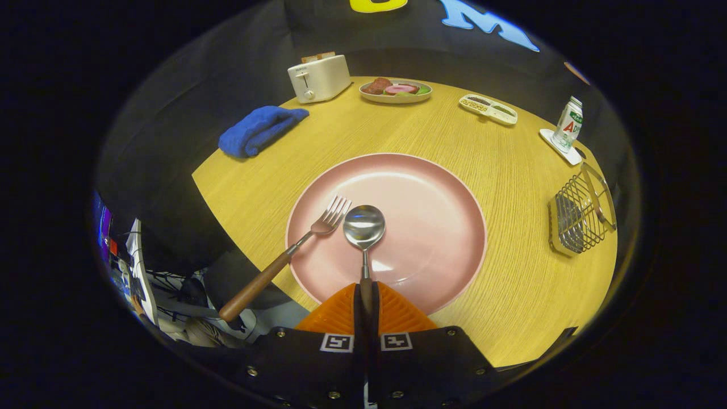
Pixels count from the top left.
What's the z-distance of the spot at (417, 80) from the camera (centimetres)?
approx. 54.6cm
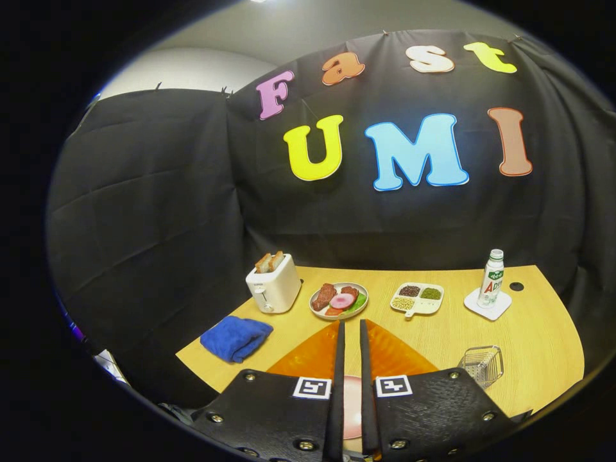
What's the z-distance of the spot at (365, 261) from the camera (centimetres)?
approx. 89.9cm
